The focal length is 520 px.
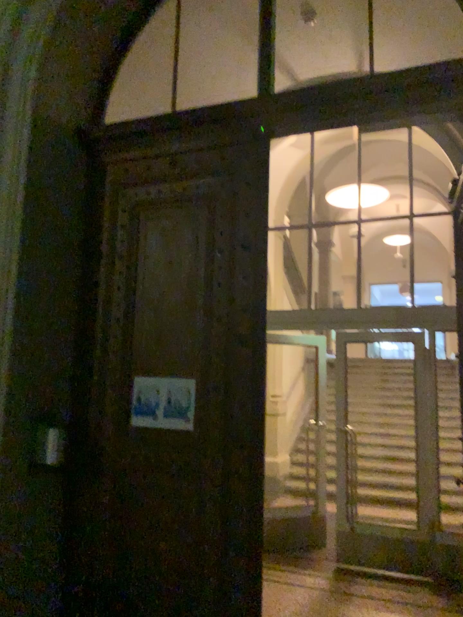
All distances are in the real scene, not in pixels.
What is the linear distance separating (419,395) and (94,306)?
3.04 metres

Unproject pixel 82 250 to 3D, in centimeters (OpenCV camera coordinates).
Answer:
(-97, -34, 338)

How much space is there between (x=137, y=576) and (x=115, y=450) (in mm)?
725

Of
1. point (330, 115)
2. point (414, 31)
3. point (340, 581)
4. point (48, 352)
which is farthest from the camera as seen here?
point (340, 581)

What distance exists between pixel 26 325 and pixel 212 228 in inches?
48.1

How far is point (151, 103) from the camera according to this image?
13.5ft

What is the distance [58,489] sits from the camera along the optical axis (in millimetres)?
3109

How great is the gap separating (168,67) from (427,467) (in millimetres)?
4065

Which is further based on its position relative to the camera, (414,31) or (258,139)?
(414,31)

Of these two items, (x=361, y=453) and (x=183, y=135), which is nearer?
(x=183, y=135)

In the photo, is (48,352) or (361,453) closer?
(48,352)

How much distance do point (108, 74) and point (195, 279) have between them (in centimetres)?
160

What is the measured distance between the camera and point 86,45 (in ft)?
11.0

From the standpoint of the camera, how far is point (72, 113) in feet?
10.9

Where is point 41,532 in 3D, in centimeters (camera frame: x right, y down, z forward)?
(-109, 133, 296)

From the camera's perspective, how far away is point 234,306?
3.03 metres

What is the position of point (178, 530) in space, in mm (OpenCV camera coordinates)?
(-300, 1316, 2973)

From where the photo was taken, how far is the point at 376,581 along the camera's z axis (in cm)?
450

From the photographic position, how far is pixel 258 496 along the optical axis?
2.83 meters

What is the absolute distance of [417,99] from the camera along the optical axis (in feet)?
8.94

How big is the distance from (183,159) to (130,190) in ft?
1.41

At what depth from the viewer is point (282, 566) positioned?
4816 mm

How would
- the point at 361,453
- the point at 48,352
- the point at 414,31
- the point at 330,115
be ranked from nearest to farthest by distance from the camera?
the point at 330,115, the point at 48,352, the point at 414,31, the point at 361,453
